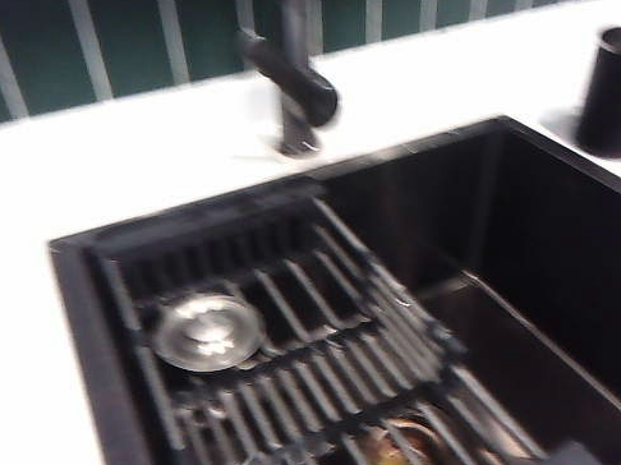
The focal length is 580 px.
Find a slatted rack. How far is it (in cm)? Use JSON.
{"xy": [354, 358], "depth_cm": 48.2}
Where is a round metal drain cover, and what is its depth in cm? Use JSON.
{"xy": [208, 332], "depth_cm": 47.3}
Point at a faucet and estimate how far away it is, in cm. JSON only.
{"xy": [308, 93], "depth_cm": 50.3}
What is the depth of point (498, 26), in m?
0.75
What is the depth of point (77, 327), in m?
0.41
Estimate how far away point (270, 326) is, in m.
0.52
